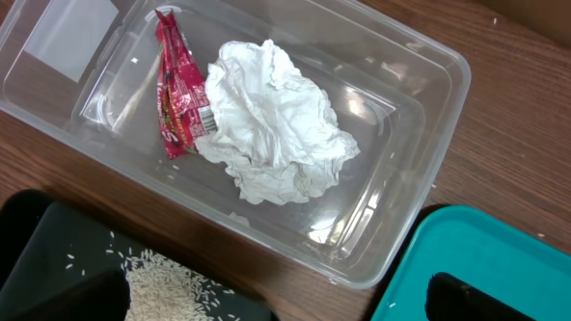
Question: In the camera view, does sliding the red wrapper at (186, 117) toward the white tissue at (279, 141) mean moving it right or left?
Answer: Right

Question: If this photo were flipped top to bottom, which half would the red wrapper at (186, 117) appear in, right or left?
Answer: Left

